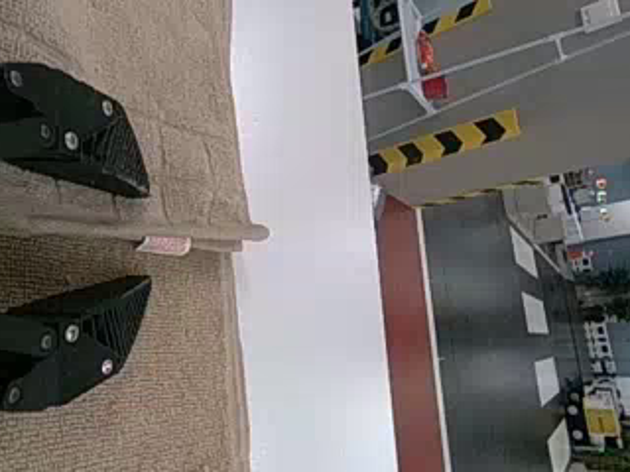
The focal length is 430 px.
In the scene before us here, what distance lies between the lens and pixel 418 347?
2.626 m

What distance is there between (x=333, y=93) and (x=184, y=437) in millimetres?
337

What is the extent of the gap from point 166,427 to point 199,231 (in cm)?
10.2

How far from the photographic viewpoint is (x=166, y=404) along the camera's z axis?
21.2cm

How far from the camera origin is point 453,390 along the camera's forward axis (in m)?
3.023

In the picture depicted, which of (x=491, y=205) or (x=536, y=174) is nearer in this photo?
(x=536, y=174)

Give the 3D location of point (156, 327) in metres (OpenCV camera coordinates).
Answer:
(-0.081, 0.047, 0.216)

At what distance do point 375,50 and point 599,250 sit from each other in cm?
1333.3

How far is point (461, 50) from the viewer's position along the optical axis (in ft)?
6.858

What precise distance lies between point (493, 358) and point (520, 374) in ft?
3.930

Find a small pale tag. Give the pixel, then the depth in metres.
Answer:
(166, 244), 0.215 metres

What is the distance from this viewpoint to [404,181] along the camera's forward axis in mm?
2458

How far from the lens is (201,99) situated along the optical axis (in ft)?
0.868

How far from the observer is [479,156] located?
2.161m

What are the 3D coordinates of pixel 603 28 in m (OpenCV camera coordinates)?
(1.160, -0.838, 1.752)

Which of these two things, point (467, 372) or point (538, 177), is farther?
point (467, 372)

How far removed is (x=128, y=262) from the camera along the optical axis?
0.206 meters

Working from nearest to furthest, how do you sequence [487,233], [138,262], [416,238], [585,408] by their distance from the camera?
[138,262] → [416,238] → [487,233] → [585,408]
